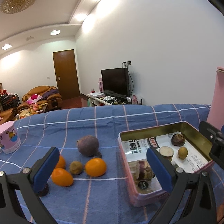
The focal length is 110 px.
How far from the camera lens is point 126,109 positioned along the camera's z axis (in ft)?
1.035

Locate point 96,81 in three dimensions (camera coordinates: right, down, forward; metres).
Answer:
(-0.407, -0.818, 2.766)

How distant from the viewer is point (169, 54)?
93.4 centimetres

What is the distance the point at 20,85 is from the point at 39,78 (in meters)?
0.843

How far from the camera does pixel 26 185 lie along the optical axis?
3.7 cm

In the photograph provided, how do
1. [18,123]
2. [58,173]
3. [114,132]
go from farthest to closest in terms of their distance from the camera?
[18,123] → [114,132] → [58,173]

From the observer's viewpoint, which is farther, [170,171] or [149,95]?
[149,95]

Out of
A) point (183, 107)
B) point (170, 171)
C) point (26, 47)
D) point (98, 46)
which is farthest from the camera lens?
point (26, 47)

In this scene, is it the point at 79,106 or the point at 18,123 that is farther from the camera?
the point at 79,106

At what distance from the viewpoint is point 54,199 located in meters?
0.113

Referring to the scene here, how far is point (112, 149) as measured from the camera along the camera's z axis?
0.243 meters

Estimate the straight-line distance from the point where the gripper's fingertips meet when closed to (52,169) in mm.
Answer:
68

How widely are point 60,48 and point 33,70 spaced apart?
4.576ft

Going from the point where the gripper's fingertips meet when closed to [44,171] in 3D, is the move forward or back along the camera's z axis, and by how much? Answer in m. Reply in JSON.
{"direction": "back", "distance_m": 0.066}

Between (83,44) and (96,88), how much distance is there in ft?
5.574

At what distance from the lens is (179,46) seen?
30.56 inches

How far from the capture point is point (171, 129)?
255 millimetres

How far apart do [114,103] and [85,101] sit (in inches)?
87.38

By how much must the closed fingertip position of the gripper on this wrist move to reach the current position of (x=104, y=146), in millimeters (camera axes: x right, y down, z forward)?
(-6, 44, 122)

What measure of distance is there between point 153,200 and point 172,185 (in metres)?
0.086

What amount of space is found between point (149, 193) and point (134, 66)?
1.621m

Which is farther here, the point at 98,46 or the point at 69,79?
the point at 69,79

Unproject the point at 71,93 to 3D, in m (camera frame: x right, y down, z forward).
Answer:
(-1.671, -0.791, 4.143)

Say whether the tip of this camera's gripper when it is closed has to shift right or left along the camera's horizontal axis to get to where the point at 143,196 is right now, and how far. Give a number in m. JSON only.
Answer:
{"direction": "right", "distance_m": 0.053}

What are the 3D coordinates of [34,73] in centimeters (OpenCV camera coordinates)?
(-291.3, -155.3, 307.6)

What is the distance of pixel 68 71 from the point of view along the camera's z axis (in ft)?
12.512

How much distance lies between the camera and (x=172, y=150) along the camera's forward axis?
6.98 inches
